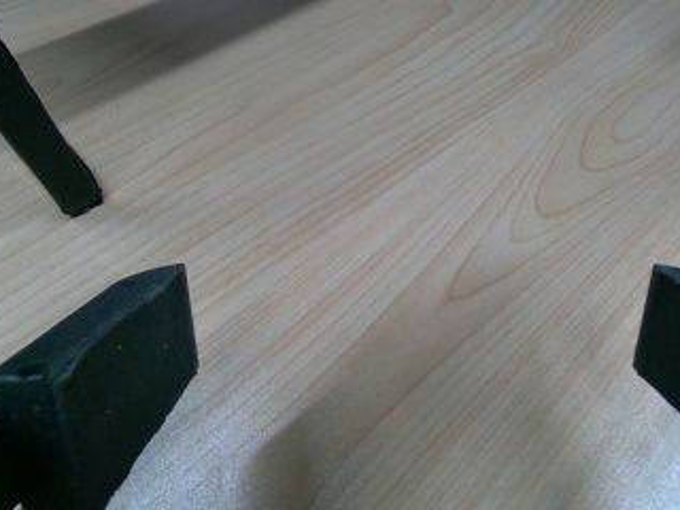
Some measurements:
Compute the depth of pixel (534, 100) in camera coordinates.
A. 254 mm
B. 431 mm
A
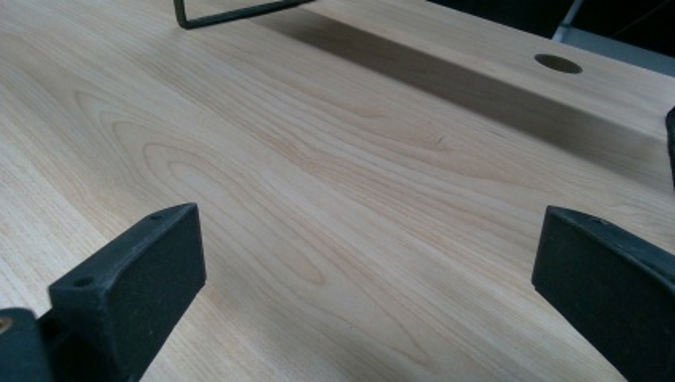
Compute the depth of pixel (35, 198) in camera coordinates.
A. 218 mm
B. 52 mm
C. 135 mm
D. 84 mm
A
